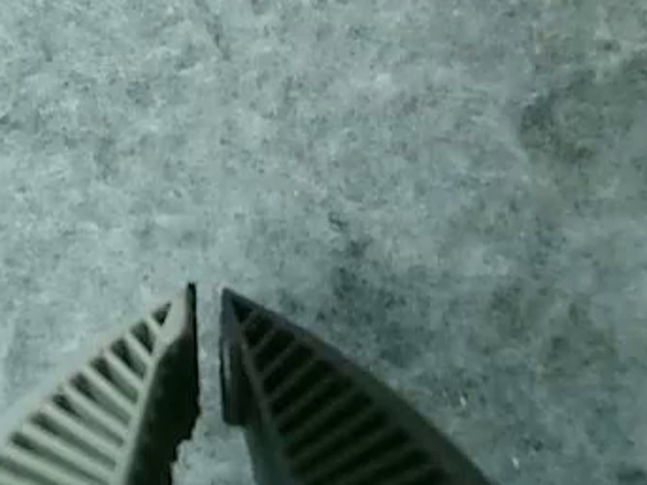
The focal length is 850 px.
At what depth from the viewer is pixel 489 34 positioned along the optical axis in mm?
173

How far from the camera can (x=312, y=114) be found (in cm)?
17.3

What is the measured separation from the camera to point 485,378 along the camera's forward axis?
16.4 cm

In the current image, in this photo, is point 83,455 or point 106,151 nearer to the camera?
point 83,455

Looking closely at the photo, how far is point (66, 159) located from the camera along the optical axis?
0.573 ft

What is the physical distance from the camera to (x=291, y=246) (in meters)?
0.170

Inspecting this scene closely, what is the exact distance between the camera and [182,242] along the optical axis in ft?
0.560

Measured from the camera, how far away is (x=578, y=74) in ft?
0.562

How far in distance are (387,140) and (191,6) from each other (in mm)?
51

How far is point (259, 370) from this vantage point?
0.388 feet

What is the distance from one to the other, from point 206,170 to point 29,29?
0.050m

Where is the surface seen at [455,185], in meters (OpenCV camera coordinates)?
(0.026, -0.011, 0.170)

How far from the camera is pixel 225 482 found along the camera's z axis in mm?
165

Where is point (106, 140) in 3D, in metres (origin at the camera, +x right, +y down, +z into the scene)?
(-0.045, -0.021, 0.175)

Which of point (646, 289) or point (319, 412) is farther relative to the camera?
point (646, 289)

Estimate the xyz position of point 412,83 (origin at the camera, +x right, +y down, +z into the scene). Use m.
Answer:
(0.018, -0.032, 0.173)

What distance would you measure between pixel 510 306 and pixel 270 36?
7.3cm

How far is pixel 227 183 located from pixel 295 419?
0.076 meters

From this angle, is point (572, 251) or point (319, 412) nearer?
point (319, 412)

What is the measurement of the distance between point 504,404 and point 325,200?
0.052 meters

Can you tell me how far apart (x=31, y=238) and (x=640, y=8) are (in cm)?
13.2
